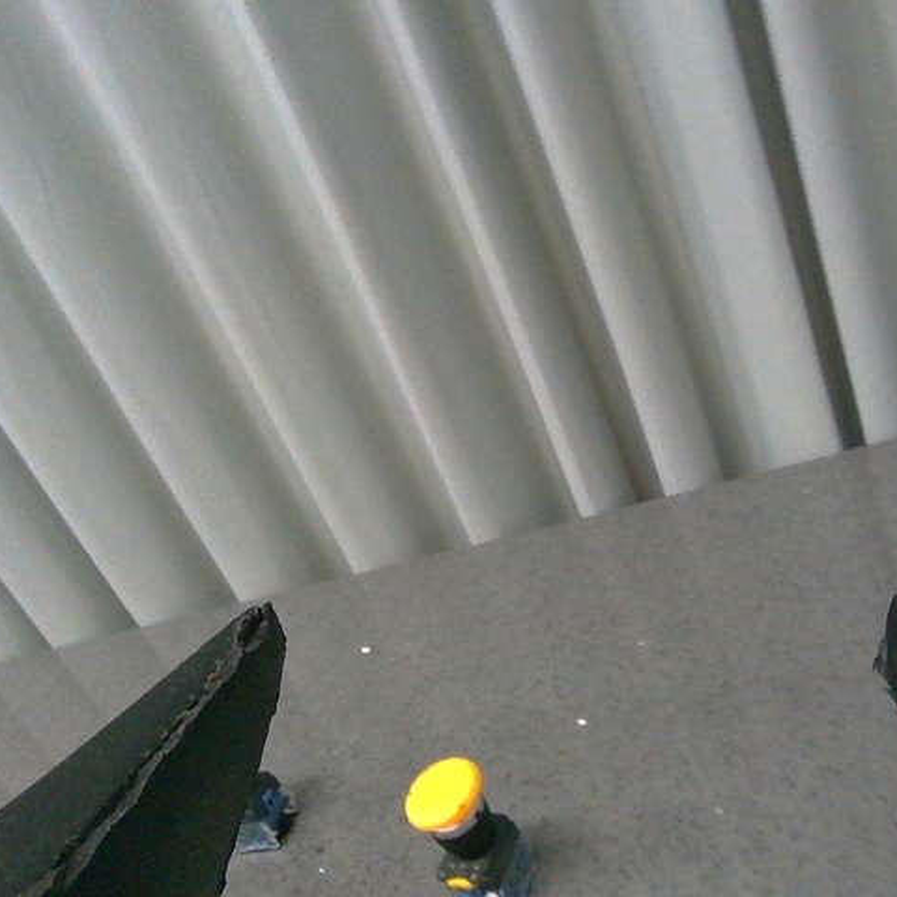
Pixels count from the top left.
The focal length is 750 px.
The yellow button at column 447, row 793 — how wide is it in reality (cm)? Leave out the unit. 3.7
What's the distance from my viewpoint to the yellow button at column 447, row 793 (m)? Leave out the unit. 0.324
